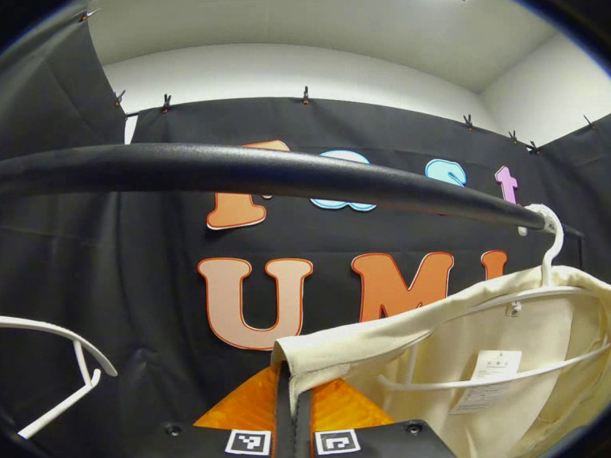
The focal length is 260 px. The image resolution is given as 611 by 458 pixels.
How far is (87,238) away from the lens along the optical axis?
20.52 inches

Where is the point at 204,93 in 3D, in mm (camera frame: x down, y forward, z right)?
(-683, 898, -425)

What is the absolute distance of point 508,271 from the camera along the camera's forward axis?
715mm

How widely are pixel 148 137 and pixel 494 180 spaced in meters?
1.412

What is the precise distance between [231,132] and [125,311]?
0.764 m

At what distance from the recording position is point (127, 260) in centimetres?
63.9

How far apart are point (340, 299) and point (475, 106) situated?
4.365 ft

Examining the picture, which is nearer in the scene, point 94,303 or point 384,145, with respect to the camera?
point 94,303

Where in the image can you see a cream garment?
(500, 400)

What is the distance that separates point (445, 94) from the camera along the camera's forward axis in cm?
97.9

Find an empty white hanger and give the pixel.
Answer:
[5,322]

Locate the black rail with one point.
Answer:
[231, 170]

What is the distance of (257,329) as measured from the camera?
0.641 metres

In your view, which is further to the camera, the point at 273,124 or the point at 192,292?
the point at 273,124

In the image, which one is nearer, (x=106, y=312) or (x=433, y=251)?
(x=106, y=312)

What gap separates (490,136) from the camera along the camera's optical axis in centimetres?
91.1

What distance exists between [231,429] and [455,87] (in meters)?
1.617

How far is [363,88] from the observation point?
0.938 meters

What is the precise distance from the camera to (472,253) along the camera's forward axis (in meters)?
0.728

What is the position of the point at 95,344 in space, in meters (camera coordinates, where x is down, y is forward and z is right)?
(0.333, 0.421, -0.550)
